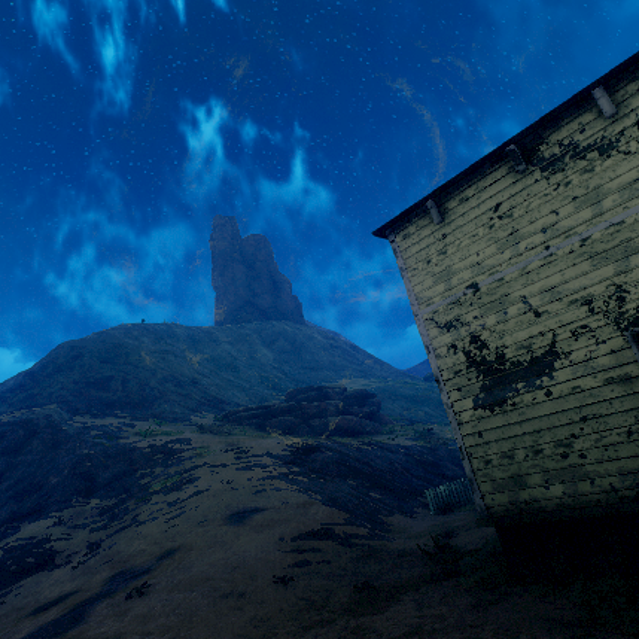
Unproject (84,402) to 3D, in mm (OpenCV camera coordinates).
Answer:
(-19215, 6798, 37648)

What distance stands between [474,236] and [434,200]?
46.6 inches

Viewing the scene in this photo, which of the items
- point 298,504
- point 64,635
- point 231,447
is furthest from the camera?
point 231,447

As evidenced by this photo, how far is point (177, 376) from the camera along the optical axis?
45669 millimetres

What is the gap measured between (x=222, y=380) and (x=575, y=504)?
154ft

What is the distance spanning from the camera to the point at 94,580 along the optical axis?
13.4 meters

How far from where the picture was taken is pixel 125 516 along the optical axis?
19019mm

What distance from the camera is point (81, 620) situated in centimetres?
1051

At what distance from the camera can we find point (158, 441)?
26455 mm

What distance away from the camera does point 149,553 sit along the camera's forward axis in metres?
14.1

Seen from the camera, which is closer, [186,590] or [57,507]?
[186,590]

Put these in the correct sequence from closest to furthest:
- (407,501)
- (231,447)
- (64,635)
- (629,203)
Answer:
(629,203) < (64,635) < (407,501) < (231,447)

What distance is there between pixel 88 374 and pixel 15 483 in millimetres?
18188

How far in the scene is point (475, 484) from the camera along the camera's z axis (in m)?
9.07

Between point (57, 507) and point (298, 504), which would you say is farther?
point (57, 507)

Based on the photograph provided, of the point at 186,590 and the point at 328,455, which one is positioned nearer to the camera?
the point at 186,590

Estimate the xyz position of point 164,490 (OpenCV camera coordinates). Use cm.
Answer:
(-666, 730, 2008)

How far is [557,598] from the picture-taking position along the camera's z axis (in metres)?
7.35

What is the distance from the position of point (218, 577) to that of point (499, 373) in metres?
7.97

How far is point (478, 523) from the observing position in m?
8.92

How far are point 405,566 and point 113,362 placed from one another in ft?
129

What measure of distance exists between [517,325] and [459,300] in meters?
1.21

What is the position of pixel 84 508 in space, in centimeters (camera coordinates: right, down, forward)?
(-1074, 860, 2117)
